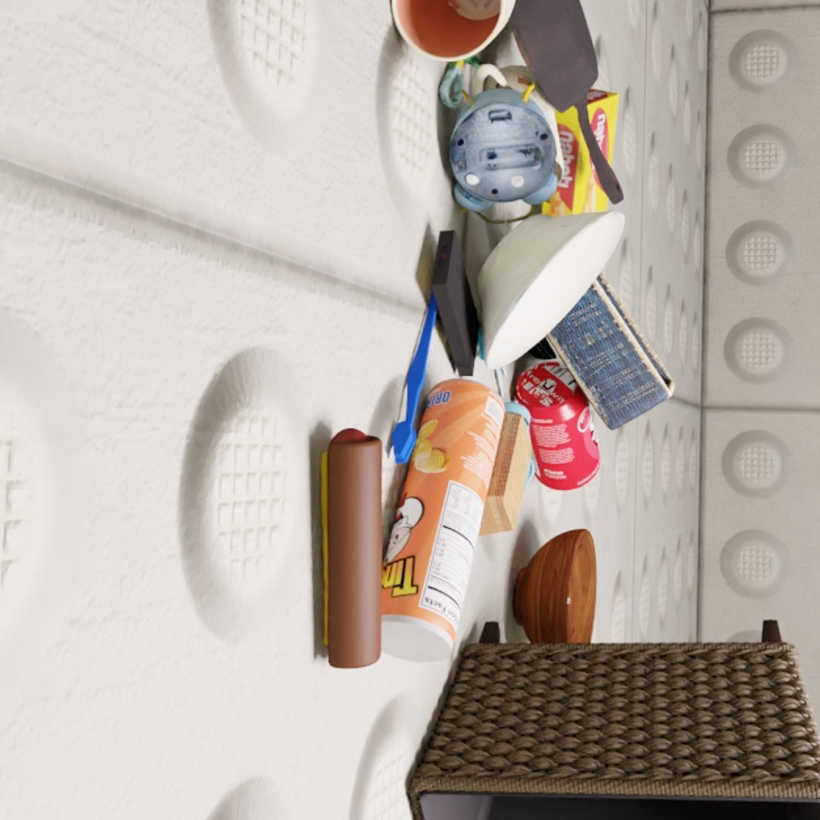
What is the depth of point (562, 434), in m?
1.22
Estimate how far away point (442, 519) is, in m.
0.86
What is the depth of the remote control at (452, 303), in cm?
99.1
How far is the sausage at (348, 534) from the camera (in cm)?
76.4
